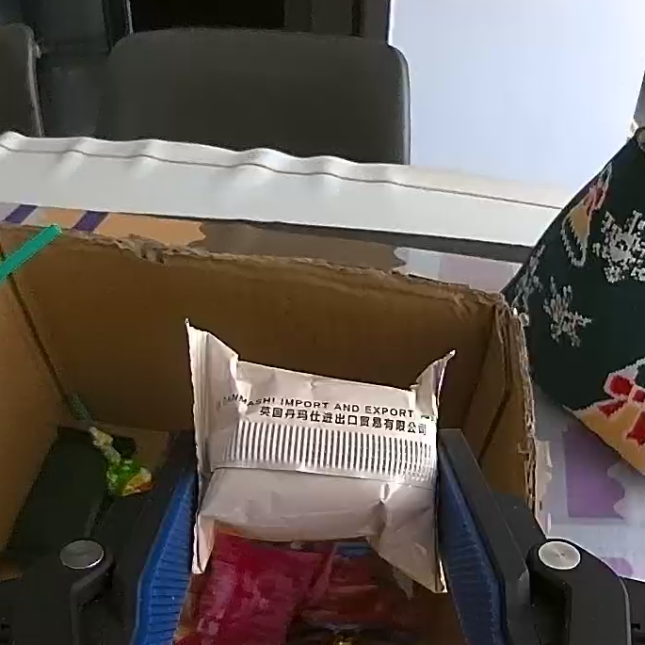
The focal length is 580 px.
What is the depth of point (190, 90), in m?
0.626
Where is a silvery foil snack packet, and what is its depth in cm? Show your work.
Pixel: (302, 457)
Opposite edges: (197, 449), (436, 467)
Size in pixels = sqrt((436 - 197)^2 + (467 - 449)^2) = 240 px
True size ≈ 4.4 cm
Distance from the camera = focal length * true size / size in pixels = 580 * 4.4 / 240 = 10.6 cm
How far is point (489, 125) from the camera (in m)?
1.303
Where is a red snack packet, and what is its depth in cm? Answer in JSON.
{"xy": [255, 585], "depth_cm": 23.2}
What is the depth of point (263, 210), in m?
0.524
